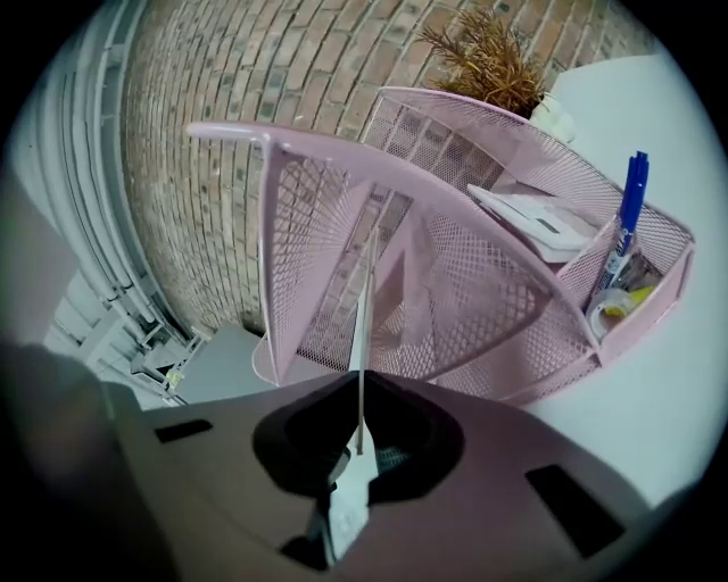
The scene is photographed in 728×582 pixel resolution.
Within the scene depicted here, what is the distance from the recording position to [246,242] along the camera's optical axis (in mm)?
549

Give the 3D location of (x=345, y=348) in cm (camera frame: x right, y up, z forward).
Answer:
(-9.0, -32.1, 86.4)

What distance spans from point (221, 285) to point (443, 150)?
1.054 m

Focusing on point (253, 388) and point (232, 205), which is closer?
point (232, 205)

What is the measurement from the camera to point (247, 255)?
585 millimetres

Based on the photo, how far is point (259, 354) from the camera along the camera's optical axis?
0.187m

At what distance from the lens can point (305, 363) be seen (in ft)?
2.831

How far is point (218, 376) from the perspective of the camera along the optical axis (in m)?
0.620

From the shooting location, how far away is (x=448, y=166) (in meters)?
0.317

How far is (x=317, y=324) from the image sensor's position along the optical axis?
0.769m

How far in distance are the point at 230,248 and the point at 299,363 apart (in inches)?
25.74

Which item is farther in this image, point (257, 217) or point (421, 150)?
point (257, 217)

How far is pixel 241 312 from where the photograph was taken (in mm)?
857

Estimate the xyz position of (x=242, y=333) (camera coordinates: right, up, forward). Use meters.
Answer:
(-0.660, -0.259, 0.822)

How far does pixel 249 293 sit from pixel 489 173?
982mm

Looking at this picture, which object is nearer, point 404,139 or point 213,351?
point 404,139

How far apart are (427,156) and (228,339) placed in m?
1.126

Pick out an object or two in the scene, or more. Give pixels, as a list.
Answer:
- blue pen [628, 217]
